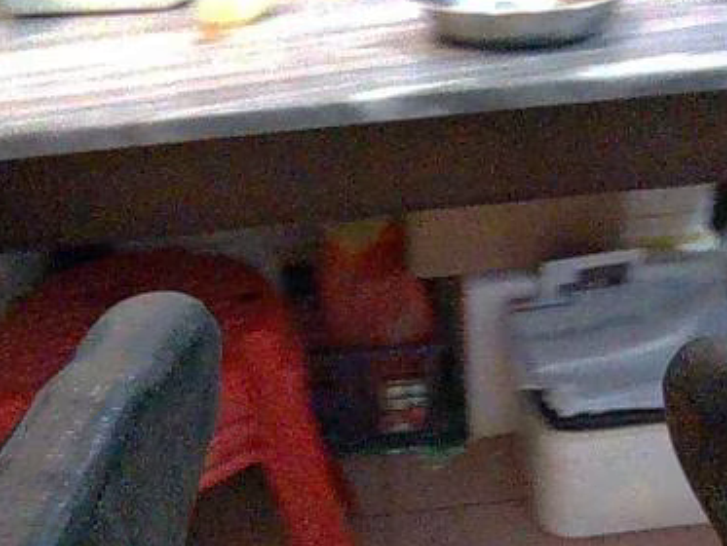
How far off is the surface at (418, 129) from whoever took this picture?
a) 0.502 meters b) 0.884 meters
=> a)
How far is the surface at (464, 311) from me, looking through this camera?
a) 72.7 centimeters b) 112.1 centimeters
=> b)
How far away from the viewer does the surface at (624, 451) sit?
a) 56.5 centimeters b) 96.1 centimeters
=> b)
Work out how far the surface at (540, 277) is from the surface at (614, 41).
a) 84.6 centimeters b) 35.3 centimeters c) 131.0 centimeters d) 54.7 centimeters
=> d)
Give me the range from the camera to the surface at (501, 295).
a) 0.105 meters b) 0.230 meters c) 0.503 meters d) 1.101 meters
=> d)
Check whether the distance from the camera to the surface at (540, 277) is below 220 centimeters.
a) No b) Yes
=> b)
